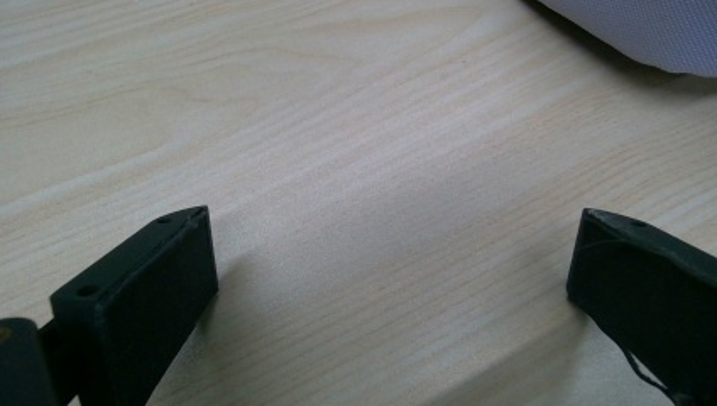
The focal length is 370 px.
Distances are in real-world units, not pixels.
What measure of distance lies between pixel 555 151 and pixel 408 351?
0.08m

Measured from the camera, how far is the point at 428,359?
0.306 ft

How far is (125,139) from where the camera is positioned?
0.397ft

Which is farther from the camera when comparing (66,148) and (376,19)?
(376,19)

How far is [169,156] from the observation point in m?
0.12

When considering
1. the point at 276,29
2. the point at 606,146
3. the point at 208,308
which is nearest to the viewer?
the point at 208,308

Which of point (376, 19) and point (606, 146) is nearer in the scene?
point (606, 146)

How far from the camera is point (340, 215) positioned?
110mm

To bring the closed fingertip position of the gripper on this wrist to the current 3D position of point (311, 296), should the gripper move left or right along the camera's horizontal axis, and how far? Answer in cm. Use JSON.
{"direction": "left", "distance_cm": 2.2}

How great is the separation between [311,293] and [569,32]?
0.451 ft

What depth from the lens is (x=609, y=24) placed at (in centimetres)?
12.2

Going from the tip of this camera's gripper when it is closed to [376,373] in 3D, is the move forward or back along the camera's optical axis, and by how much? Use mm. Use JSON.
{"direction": "back", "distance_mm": 22}

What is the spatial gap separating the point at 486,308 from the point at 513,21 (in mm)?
114

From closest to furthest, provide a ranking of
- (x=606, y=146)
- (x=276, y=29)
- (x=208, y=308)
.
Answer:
(x=208, y=308)
(x=606, y=146)
(x=276, y=29)

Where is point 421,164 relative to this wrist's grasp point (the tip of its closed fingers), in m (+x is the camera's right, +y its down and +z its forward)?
(0.010, -0.020, 0.003)

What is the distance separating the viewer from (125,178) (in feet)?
0.38

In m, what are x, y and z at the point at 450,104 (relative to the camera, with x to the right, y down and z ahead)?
(0.032, -0.034, 0.127)

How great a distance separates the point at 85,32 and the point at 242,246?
0.11 meters

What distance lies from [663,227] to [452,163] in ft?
0.21

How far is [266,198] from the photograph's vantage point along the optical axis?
112mm

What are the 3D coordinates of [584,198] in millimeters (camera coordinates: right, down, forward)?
(69, -1, 112)

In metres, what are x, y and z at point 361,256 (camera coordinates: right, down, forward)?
(0.001, 0.015, 0.104)

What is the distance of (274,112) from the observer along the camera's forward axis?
0.13 metres

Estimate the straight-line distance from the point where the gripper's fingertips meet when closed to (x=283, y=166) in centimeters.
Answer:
3.9

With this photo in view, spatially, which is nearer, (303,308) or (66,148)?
(303,308)

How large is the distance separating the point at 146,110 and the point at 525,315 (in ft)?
0.45

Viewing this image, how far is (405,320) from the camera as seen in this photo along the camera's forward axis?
0.10m
